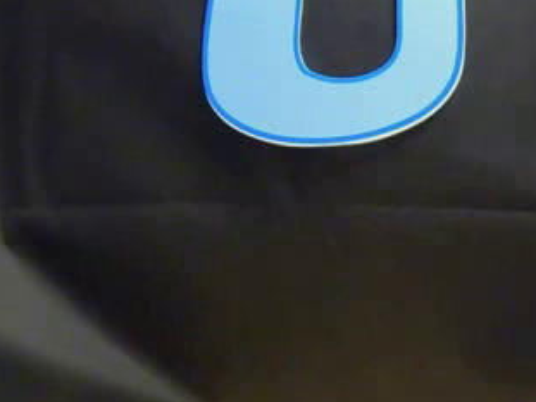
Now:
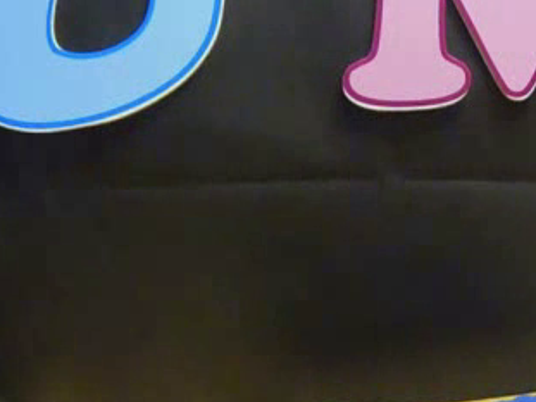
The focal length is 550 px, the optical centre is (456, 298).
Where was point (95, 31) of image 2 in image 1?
[340, 58]
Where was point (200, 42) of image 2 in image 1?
[446, 80]
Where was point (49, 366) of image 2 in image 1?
[259, 361]
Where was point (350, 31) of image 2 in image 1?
out of view
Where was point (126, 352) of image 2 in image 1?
[344, 353]
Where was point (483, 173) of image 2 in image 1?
out of view
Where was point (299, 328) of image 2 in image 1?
[512, 340]
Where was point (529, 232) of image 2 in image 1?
out of view
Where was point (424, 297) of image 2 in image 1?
out of view
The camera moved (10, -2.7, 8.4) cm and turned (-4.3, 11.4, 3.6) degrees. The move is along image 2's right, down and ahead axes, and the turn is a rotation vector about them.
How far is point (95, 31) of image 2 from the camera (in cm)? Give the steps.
Match in image 1: (340, 58)
Lens distortion: too large to triangulate
Depth by eye ~ 37.8 cm
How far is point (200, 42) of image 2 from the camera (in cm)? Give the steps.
Match in image 1: (446, 80)
Lens distortion: too large to triangulate
Depth by eye ~ 41.5 cm
